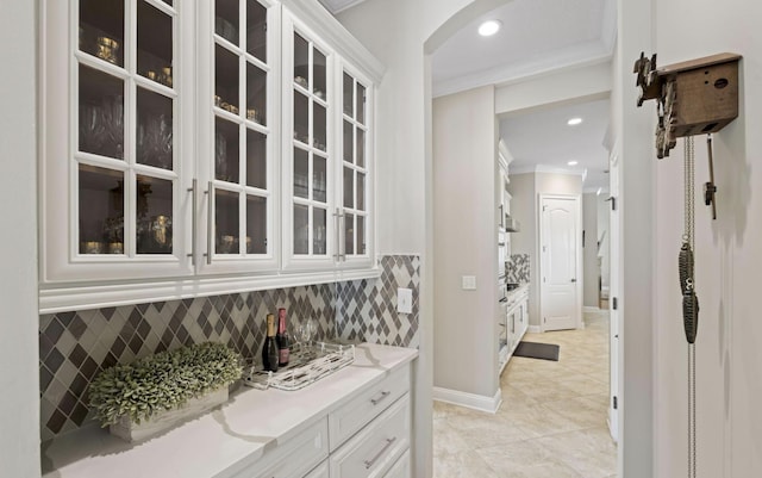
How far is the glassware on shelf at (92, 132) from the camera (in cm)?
85.5
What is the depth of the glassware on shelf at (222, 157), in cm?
117.0
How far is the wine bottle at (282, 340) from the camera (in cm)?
161.0
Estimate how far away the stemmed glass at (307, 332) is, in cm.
173.9
